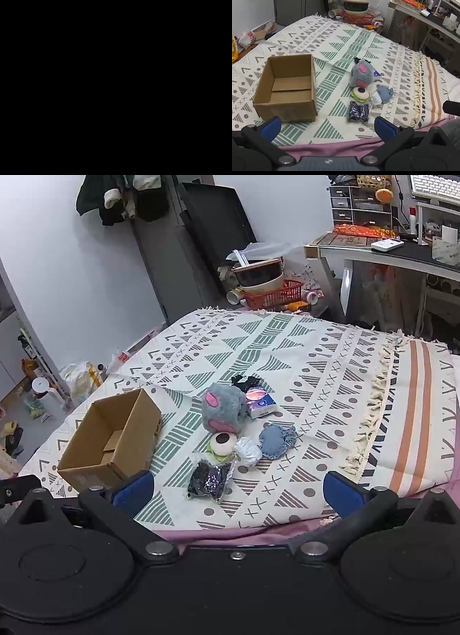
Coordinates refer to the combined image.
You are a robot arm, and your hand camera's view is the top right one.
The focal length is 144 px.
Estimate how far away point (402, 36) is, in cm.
99.1
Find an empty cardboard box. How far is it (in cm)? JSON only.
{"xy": [286, 87], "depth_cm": 47.3}
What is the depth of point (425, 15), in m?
0.568
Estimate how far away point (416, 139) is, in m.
0.078
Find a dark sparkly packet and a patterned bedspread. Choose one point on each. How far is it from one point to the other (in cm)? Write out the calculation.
Dark sparkly packet: at (358, 112), depth ≈ 39.7 cm
Patterned bedspread: at (330, 41), depth ≈ 68.4 cm
Difference in the image plane ≈ 29.5 cm
Depth difference = 68.4 − 39.7 = 28.7 cm
Total distance = √(difference in the image plane² + depth difference²) = √(29.5² + 28.7²) = 41.2 cm
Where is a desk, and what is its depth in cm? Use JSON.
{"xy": [429, 19], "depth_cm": 57.5}
